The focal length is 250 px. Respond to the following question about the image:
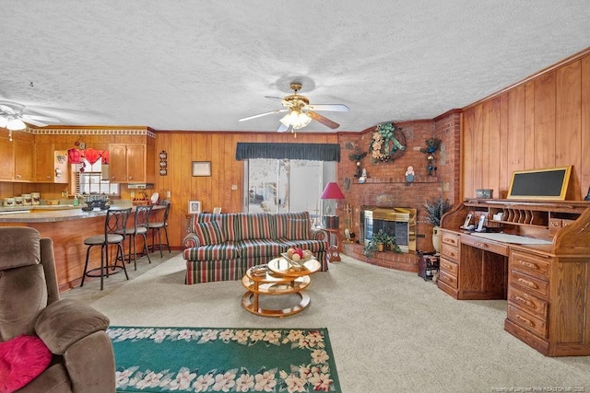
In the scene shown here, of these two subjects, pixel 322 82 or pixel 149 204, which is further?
pixel 149 204

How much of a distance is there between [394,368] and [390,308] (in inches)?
38.8

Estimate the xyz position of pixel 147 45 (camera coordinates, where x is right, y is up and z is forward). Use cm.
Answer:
(-131, 134, 222)

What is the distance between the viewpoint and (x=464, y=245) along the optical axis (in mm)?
3033

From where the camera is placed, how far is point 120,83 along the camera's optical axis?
3025 mm

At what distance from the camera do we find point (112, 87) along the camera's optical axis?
3158 millimetres

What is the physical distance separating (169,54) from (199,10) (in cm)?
78

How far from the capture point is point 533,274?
83.4 inches

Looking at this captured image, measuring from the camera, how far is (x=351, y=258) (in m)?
4.82

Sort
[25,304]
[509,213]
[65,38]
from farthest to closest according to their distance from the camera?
[509,213]
[65,38]
[25,304]

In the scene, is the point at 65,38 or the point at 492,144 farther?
the point at 492,144

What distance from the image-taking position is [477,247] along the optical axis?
2.75 m

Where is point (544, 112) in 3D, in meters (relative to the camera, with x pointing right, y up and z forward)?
(2.65, 0.89, 2.66)

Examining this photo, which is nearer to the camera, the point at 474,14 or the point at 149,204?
the point at 474,14

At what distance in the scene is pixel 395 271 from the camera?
405 centimetres

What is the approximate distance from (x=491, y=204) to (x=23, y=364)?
160 inches

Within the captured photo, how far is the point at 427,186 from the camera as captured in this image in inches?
170

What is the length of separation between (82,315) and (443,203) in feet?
14.7

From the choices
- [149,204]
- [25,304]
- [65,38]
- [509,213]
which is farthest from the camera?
[149,204]

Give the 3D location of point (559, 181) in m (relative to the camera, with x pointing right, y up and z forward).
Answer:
(2.60, 0.15, 2.46)

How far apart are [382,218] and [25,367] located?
14.8ft

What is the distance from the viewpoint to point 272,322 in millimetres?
2398

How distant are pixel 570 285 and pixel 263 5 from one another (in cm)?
316
